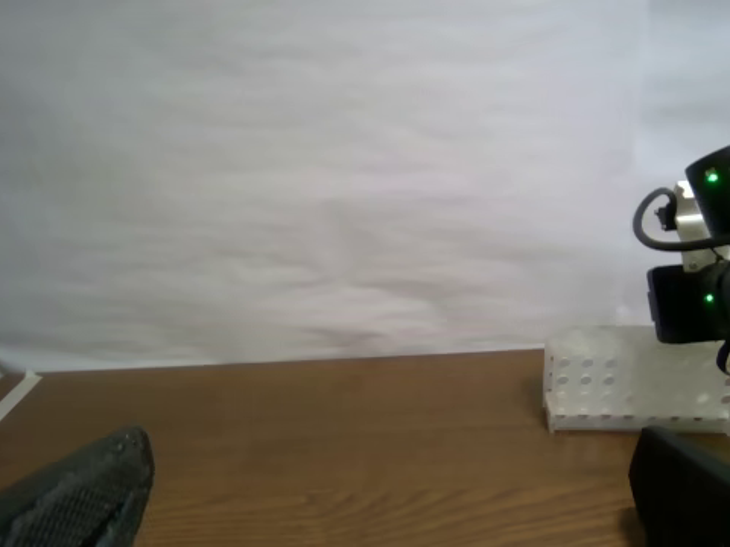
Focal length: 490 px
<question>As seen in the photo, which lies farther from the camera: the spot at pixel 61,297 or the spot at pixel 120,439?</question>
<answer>spot at pixel 61,297</answer>
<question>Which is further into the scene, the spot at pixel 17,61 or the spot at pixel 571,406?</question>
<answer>spot at pixel 17,61</answer>
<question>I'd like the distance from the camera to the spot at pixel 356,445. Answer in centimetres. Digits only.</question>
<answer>50.7</answer>
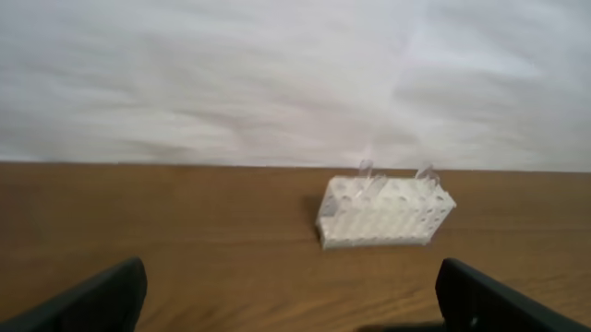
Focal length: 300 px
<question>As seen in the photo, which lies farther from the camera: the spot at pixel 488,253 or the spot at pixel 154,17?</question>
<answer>spot at pixel 488,253</answer>
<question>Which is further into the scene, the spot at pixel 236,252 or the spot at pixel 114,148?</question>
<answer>spot at pixel 114,148</answer>
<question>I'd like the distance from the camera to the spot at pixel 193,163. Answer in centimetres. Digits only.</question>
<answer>54.4</answer>
